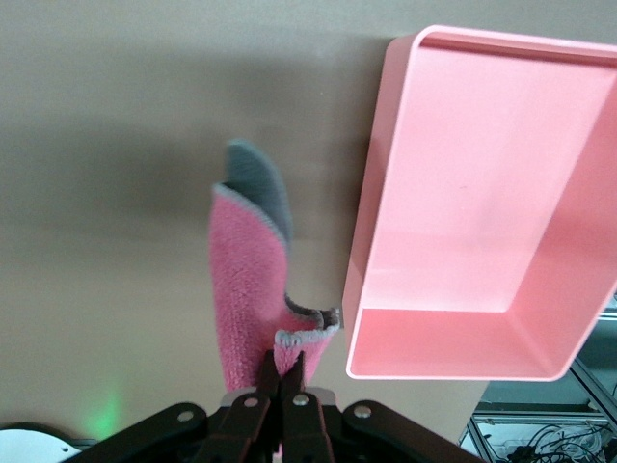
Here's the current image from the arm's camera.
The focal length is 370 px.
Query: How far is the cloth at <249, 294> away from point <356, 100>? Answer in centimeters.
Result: 24.5
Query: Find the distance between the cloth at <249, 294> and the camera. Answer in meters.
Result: 0.165
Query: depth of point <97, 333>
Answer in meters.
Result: 0.464
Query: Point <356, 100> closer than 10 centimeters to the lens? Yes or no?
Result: no
